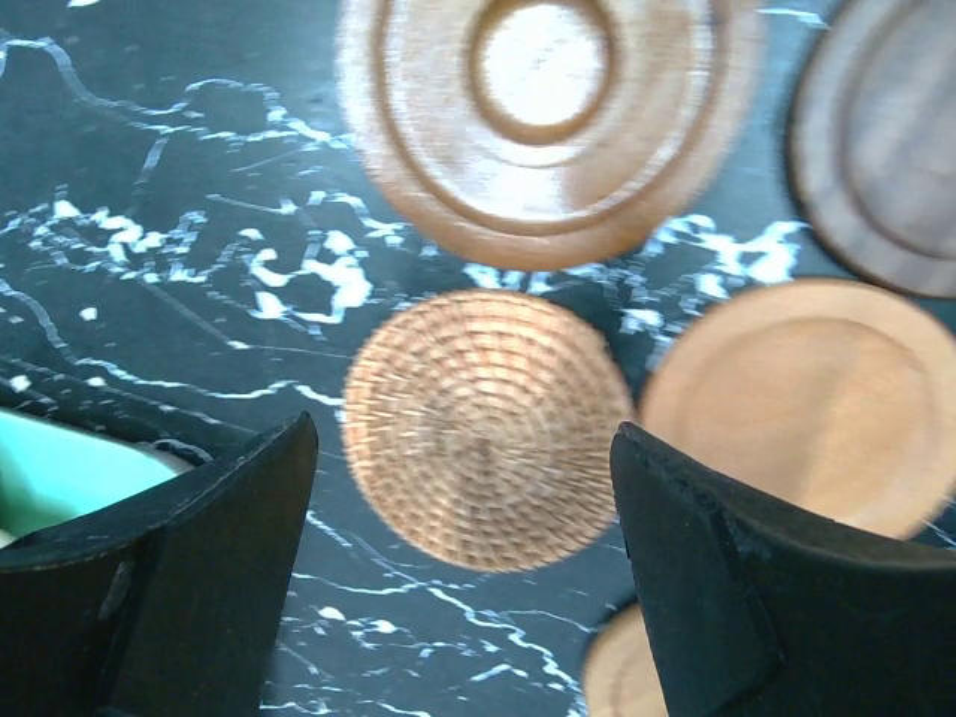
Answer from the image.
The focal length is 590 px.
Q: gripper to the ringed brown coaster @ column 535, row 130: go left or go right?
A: right
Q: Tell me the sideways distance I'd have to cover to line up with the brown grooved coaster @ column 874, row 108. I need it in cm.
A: 10.2 cm right
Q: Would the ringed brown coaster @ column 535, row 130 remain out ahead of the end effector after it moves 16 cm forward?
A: no
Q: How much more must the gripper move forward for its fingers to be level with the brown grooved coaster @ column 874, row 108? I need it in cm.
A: 5.9 cm
